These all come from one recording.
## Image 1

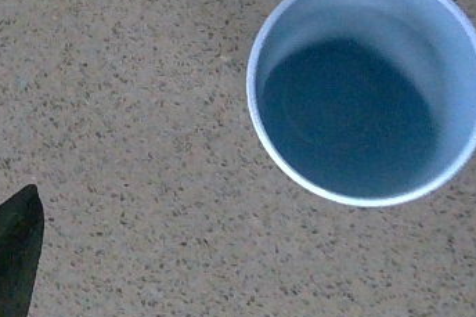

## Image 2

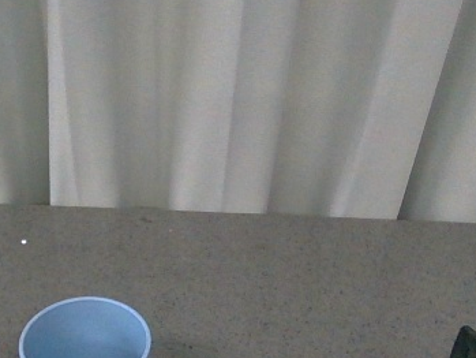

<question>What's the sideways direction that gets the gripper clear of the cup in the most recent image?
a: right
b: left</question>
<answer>a</answer>
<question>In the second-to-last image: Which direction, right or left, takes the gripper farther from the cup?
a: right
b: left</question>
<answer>b</answer>
